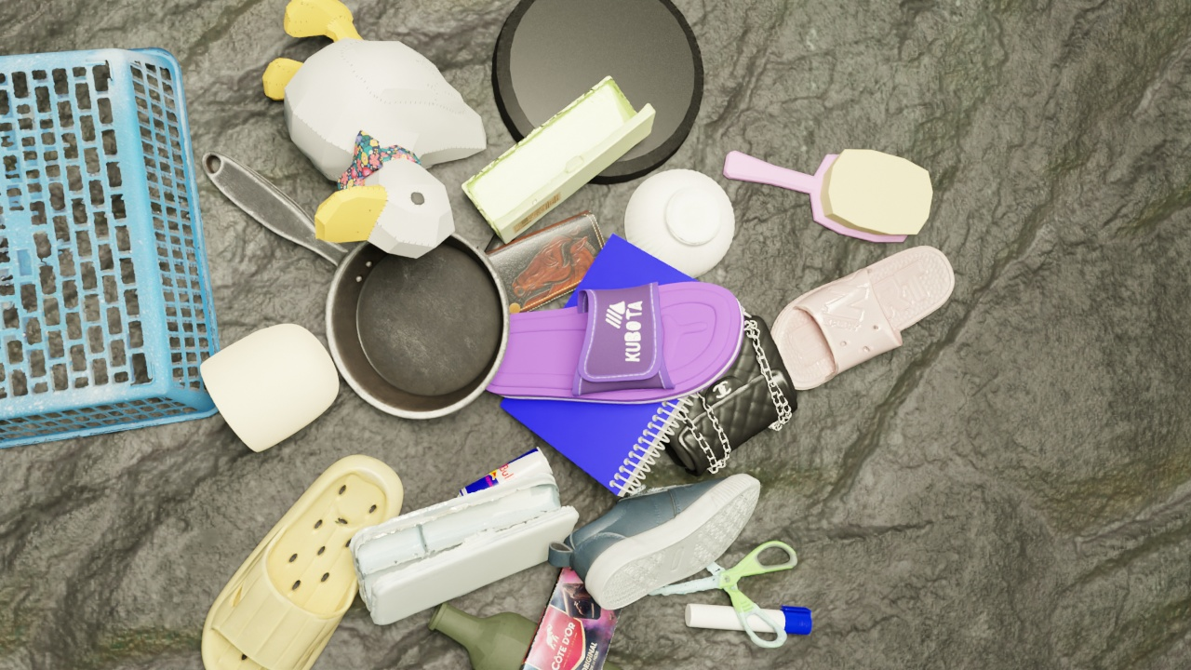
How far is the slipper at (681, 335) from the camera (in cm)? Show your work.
Edge pixels: (503, 352), (742, 338)
Physical size parallel to the image plane: about 21.9 cm
Size in pixels = sqrt((742 - 503)^2 + (352 - 338)^2) = 239 px
Focal length: about 850 px
Distance from the camera = focal length * physical size / size in pixels = 850 * 21.9 / 239 = 77.9 cm
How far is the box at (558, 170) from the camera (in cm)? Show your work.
Edge pixels: (490, 226), (649, 104)
Physical size parallel to the image plane: about 19.5 cm
Size in pixels = sqrt((649 - 490)^2 + (226 - 104)^2) = 200 px
Distance from the camera = focal length * physical size / size in pixels = 850 * 19.5 / 200 = 82.9 cm
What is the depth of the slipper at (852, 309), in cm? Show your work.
Edge pixels: (780, 355), (953, 270)
Physical size parallel to the image plane: about 20.7 cm
Size in pixels = sqrt((953 - 780)^2 + (355 - 270)^2) = 193 px
Distance from the camera = focal length * physical size / size in pixels = 850 * 20.7 / 193 = 91.2 cm
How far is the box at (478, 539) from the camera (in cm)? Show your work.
Edge pixels: (358, 589), (575, 508)
Physical size parallel to the image plane: about 22.3 cm
Size in pixels = sqrt((575 - 358)^2 + (589 - 508)^2) = 232 px
Distance from the camera = focal length * physical size / size in pixels = 850 * 22.3 / 232 = 81.7 cm
